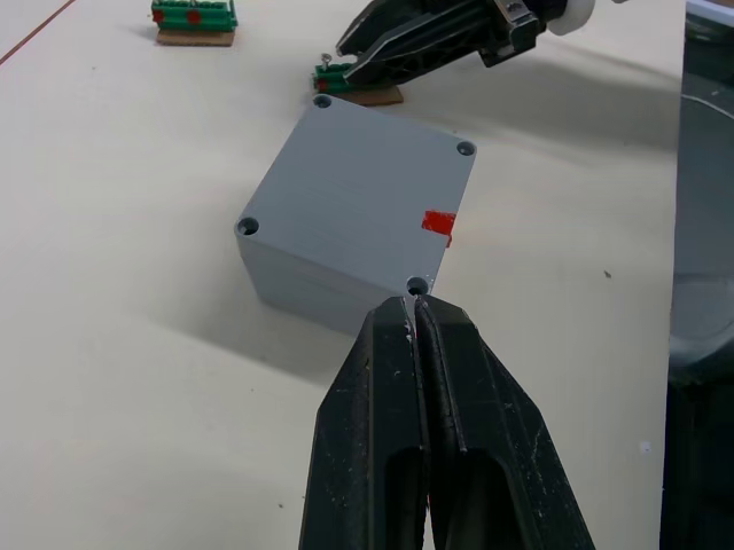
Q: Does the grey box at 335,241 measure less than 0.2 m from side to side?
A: Yes.
